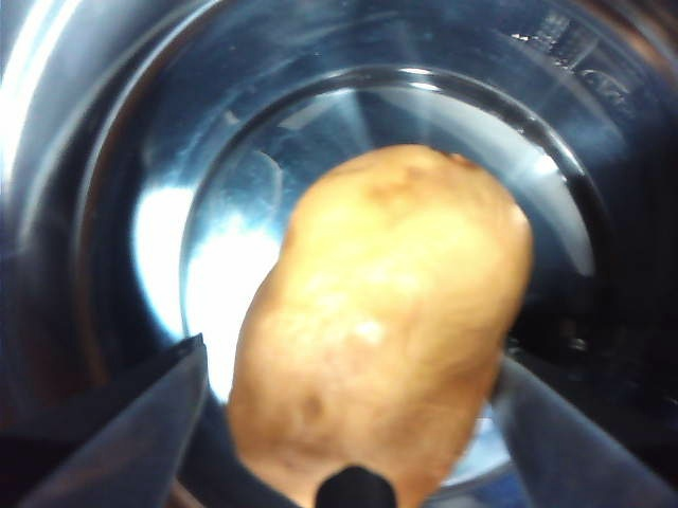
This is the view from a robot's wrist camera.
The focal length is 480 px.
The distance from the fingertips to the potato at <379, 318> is 4.8cm.
